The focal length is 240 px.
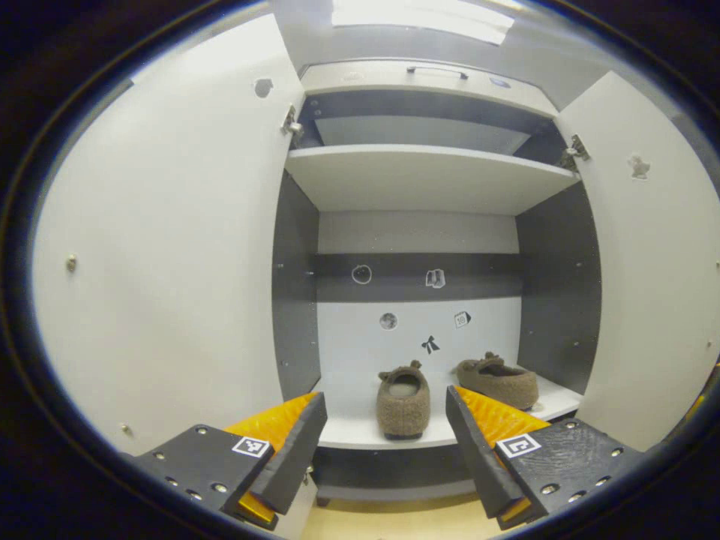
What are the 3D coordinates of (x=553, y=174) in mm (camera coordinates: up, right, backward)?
(193, 329, -283)

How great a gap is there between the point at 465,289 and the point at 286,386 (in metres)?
0.438

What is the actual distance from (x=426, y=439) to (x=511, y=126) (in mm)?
684

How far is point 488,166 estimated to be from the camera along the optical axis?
320mm

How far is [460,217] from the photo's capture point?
536 mm

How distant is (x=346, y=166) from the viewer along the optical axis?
14.42 inches

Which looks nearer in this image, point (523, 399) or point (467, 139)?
point (523, 399)

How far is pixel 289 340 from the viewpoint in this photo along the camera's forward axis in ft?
1.249

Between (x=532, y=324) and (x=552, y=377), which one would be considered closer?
(x=552, y=377)

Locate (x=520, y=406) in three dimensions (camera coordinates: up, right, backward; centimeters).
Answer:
(-23.0, 22.9, -23.7)

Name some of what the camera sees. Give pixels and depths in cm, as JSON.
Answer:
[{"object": "shoe cabinet", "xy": [425, 180], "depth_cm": 40.3}]

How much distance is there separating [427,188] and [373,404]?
0.478m

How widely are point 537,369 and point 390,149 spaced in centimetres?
60.6

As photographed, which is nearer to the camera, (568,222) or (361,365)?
(568,222)

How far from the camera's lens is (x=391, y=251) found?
1.783 feet

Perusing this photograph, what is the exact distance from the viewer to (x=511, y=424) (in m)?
0.076

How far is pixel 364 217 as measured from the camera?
0.562 metres

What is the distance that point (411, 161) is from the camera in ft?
1.119
